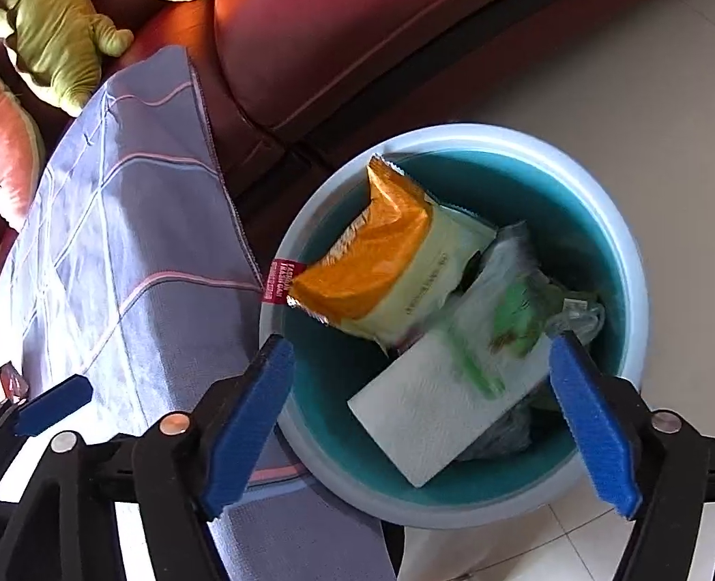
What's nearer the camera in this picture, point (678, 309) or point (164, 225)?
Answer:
Point (164, 225)
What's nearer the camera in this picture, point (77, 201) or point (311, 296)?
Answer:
Point (311, 296)
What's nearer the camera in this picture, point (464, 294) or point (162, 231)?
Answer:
Point (464, 294)
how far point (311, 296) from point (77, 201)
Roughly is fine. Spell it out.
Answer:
Fourteen inches
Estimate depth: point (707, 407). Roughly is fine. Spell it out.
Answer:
Seventeen inches
